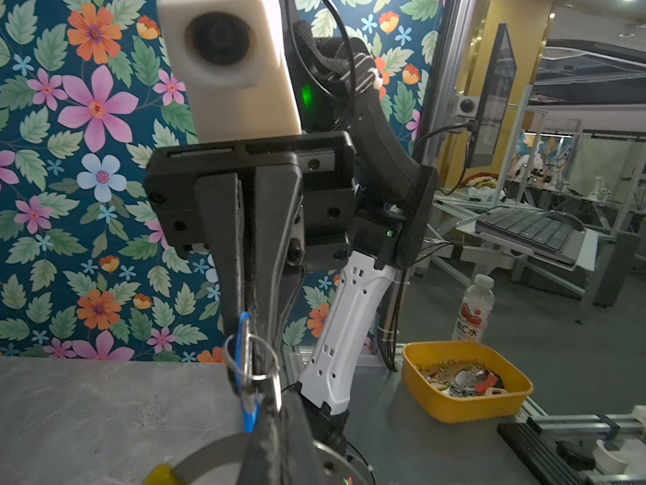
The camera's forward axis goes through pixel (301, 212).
<question>Measured from the camera, what are the coordinates of the bottle along x right, y down, z forward? Please use cm.</question>
<answer>48.1, 18.5, 84.4</answer>
